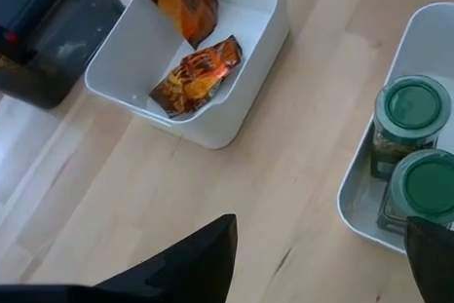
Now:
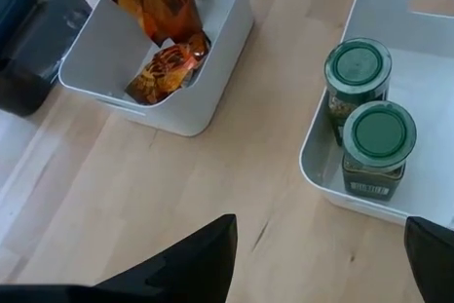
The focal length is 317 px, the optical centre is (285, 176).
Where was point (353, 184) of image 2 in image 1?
[388, 226]
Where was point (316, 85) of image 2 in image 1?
[350, 104]
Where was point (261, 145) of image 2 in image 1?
[289, 166]
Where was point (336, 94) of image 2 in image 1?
[382, 131]
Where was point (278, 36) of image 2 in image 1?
[314, 49]
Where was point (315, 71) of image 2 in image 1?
[350, 91]
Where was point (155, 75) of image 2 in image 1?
[182, 81]
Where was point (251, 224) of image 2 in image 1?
[275, 248]
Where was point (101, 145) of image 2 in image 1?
[122, 148]
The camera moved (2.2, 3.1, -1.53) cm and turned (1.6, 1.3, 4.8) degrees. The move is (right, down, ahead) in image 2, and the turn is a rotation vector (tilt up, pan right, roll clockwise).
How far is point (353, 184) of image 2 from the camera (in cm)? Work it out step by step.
Match in image 1: (388, 226)
Lens distortion: small
Corrected for the turn = (388, 226) rotated by (-1.6, -1.3, -4.8) degrees = (385, 226)
Disparity in y = 226 - 184 = 42 px
Pixels from centre = 226 - 176 = 50 px
Depth = (focal length * move down - pixels from centre * move ahead) / disparity = (317 * 3.1 - 50 * (-1.53)) / 42 = (982.7 - (-76.5)) / 42 = 1059.2 / 42 = 25.2 cm
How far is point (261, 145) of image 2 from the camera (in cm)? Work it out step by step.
Match in image 1: (289, 166)
Lens distortion: small
Corrected for the turn = (289, 166) rotated by (-1.6, -1.3, -4.8) degrees = (281, 175)
Disparity in y = 175 - 145 = 30 px
Pixels from centre = 175 - 176 = -1 px
Depth = (focal length * move down - pixels from centre * move ahead) / disparity = (317 * 3.1 - (-1) * (-1.53)) / 30 = (982.7 - 1.53) / 30 = 981.17 / 30 = 32.7 cm
